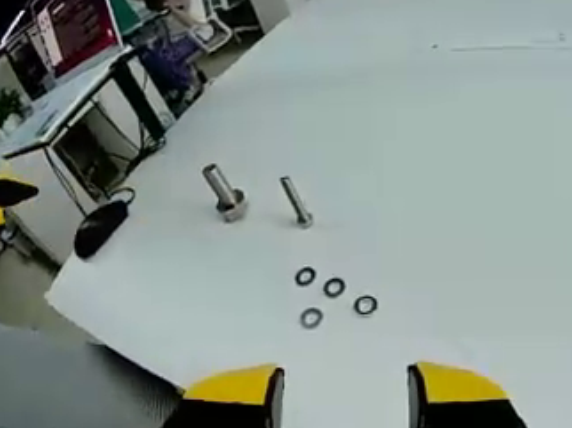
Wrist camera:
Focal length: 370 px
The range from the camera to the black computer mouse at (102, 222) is 483 mm.
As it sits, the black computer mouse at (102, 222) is 28 mm tall.
